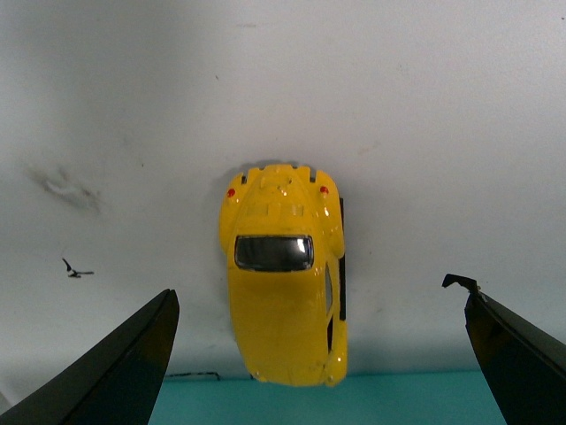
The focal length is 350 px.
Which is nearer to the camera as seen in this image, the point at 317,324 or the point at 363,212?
the point at 317,324

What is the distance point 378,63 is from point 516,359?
0.304 ft

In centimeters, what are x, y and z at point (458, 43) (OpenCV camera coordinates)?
(5.5, -5.5, 11.0)

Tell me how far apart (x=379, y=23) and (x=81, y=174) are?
0.417 ft

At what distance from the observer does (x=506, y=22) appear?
0.107 meters

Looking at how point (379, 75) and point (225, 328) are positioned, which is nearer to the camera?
point (379, 75)

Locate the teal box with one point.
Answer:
[398, 401]

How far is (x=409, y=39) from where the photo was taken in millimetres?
111

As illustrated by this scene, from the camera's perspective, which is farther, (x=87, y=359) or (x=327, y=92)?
(x=327, y=92)

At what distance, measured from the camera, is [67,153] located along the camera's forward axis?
142 mm

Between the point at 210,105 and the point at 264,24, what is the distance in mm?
33

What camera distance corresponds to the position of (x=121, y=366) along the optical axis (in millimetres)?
71

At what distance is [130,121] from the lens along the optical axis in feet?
0.437

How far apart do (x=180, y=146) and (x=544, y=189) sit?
0.137 meters

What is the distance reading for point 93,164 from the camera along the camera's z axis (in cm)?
14.3

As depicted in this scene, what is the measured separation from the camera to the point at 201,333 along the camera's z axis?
0.599ft

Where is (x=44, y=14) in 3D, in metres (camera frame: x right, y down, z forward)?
(-0.081, -0.069, 0.119)

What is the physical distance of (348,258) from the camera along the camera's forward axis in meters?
0.151
